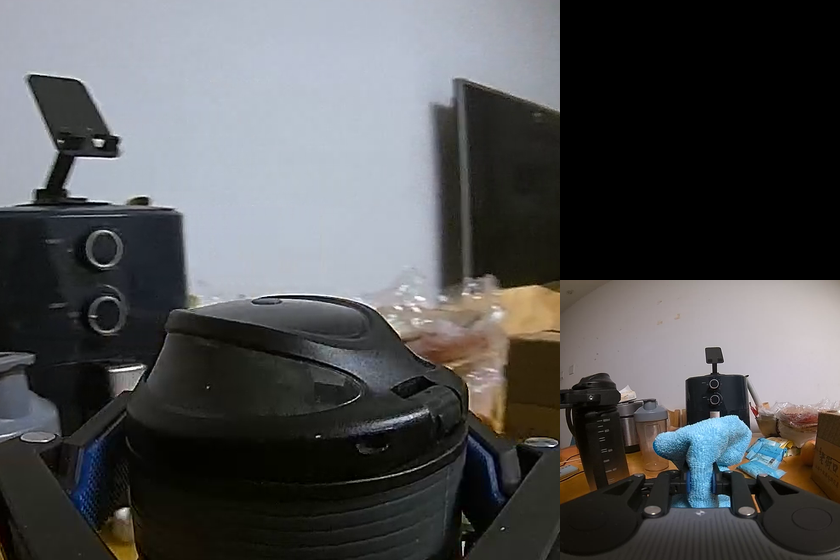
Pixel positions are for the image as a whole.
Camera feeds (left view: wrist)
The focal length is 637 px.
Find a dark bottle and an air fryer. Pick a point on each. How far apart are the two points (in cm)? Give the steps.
Dark bottle: at (295, 438), depth ≈ 8.8 cm
Air fryer: at (54, 285), depth ≈ 49.7 cm
Gap in the image plane ≈ 19.3 cm
Depth gap = 49.7 - 8.8 = 40.9 cm
Total distance = √(gap in the image plane² + depth gap²) = √(19.3² + 40.9²) = 45.2 cm
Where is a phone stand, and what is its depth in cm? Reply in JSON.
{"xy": [72, 124], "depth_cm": 54.3}
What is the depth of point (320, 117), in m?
1.299
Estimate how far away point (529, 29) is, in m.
1.897
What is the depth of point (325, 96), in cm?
130.8
